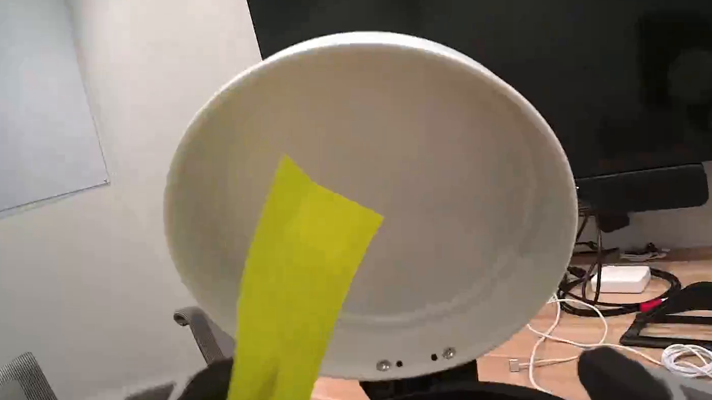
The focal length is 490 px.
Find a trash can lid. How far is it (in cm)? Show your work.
Location: (406, 126)
Edges: (190, 124), (555, 286)
Size in the image = √((555 − 190)² + (286 − 124)²) = 399 px
True size ≈ 17.3 cm
Distance from the camera = focal length × true size ÷ size in the image = 490 × 17.3 ÷ 399 = 21.2 cm
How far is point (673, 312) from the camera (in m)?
0.71
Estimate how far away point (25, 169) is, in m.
1.99
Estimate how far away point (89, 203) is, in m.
2.21
